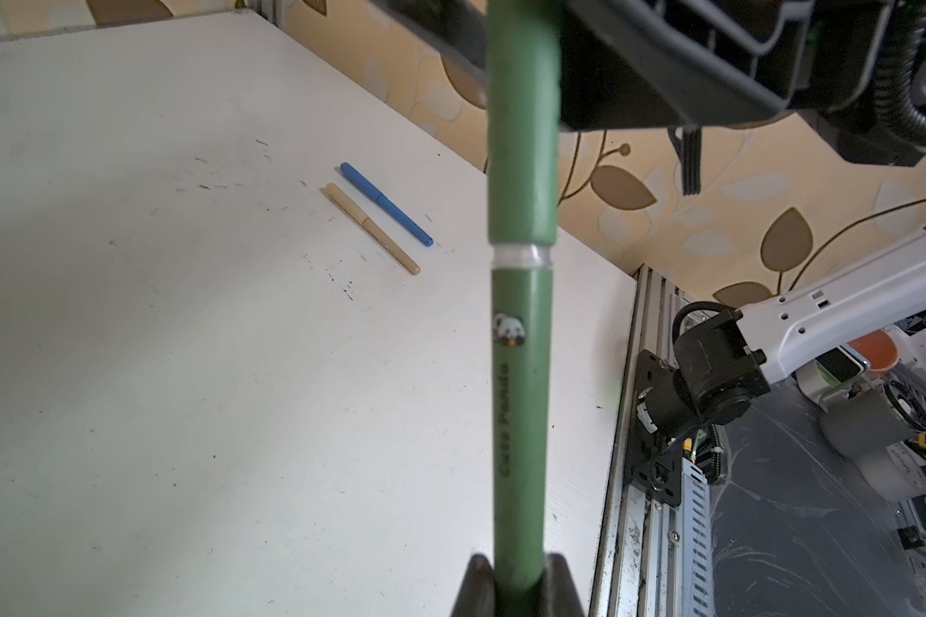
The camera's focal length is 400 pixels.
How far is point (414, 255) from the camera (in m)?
0.46
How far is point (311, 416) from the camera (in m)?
0.31
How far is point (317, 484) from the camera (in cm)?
29.0
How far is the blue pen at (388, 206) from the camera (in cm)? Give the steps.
Real size ≈ 13.9 cm
Edges: (340, 165), (431, 244)
Size in pixels = √((431 − 340)² + (244 − 165)²) = 121 px
Depth = focal length × real size / size in pixels = 400 × 13.9 / 121 = 46.0 cm
